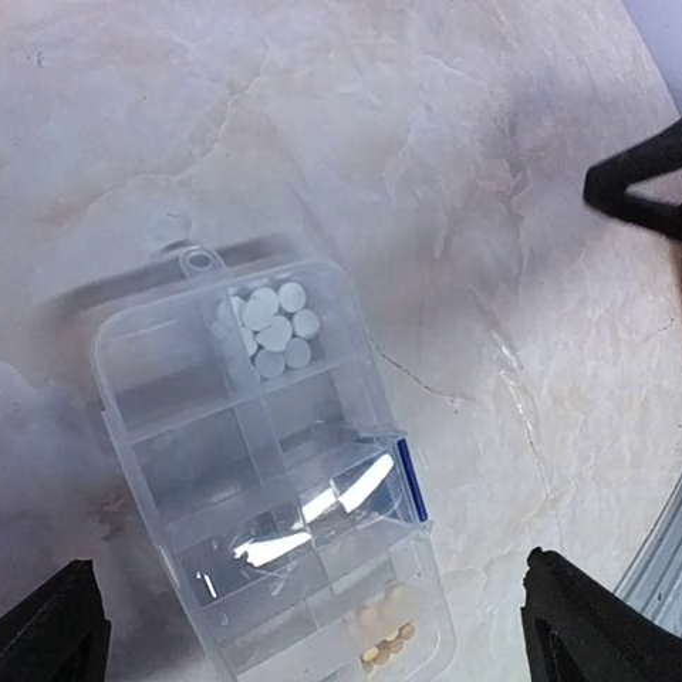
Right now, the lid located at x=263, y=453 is 4 centimeters from the gripper tips.
